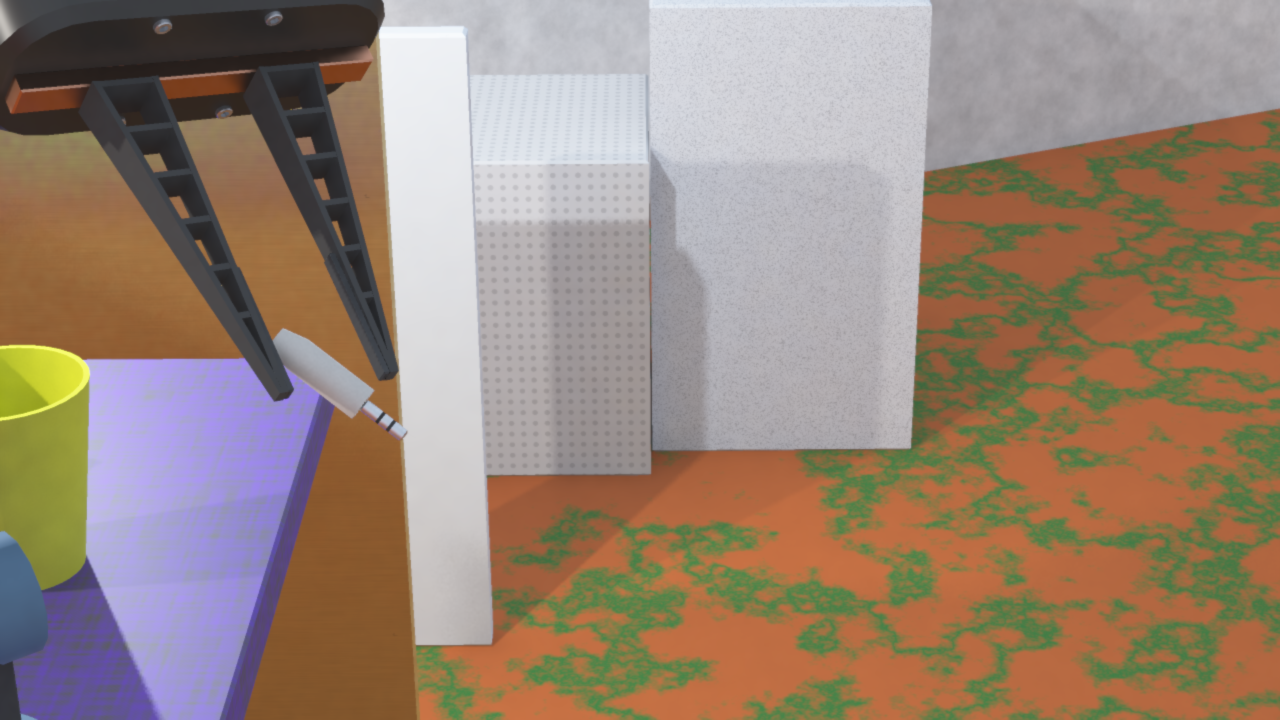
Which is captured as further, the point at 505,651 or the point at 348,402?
the point at 505,651

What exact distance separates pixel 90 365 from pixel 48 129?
0.767 metres

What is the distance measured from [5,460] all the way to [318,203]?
1.695 feet

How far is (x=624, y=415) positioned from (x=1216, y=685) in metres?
0.916

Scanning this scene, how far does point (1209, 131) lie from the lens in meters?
4.555

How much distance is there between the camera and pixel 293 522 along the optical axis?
1211 millimetres

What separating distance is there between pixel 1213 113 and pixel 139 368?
362.3cm

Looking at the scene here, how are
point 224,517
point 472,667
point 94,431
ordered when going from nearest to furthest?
point 224,517 → point 94,431 → point 472,667

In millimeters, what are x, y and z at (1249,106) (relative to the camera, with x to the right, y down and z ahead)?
(1281, -533, 4648)

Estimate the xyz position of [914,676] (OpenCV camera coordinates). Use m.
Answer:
(0.337, 0.389, 2.716)

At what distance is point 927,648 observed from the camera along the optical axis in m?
2.773

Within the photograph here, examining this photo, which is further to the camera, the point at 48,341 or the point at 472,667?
the point at 472,667

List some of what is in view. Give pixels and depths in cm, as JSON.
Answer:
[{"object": "plug", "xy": [331, 380], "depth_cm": 58.4}]

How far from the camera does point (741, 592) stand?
290.0 cm

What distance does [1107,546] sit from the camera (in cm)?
300.2

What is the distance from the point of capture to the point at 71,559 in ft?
3.688

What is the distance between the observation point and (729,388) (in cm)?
322.1

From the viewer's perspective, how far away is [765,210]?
3105 millimetres
